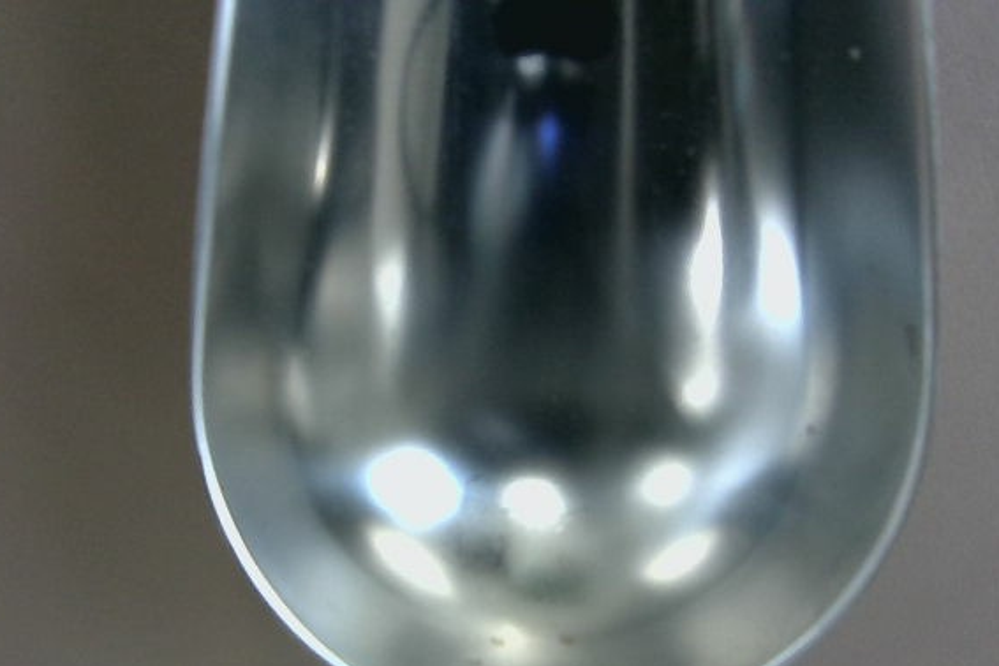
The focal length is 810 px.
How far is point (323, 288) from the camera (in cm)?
13.9
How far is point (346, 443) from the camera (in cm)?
14.1
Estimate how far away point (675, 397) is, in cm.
14.0
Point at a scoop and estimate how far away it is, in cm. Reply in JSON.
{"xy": [564, 330], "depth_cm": 14.0}
